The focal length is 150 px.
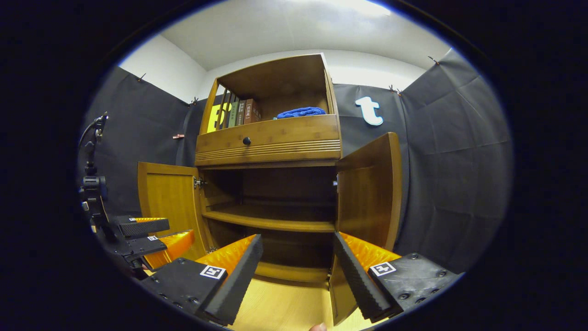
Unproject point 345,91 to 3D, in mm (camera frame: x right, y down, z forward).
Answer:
(417, -726, 1011)

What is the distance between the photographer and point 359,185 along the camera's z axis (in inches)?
8.76

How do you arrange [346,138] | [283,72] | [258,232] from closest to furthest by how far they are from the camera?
[283,72] < [258,232] < [346,138]

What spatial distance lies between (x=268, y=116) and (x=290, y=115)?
1.253 feet

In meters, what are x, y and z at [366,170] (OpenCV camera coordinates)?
(0.100, 0.003, 0.187)

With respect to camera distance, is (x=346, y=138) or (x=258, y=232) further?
(x=346, y=138)

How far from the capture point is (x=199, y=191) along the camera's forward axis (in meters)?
0.519

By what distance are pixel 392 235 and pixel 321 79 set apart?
847 mm

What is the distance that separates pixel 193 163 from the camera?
3.200ft

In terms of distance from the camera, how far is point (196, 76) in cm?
122.3

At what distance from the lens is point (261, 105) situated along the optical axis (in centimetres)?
85.7

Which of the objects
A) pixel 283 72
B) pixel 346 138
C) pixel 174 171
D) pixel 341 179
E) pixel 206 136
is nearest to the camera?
pixel 341 179

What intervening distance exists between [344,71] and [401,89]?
58.8cm

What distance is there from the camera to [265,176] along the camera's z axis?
2.711ft

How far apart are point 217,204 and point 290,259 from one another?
493 mm

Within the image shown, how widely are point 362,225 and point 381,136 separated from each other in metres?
0.150

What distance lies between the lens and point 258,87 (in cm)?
71.7

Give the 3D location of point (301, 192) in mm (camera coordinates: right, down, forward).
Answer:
(34, 145, 783)

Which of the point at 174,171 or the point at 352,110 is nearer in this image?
the point at 174,171

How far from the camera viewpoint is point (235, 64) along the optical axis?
129.7cm

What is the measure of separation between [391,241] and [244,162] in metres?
0.442

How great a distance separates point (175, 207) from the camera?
1.258 ft

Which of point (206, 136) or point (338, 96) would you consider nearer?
point (206, 136)
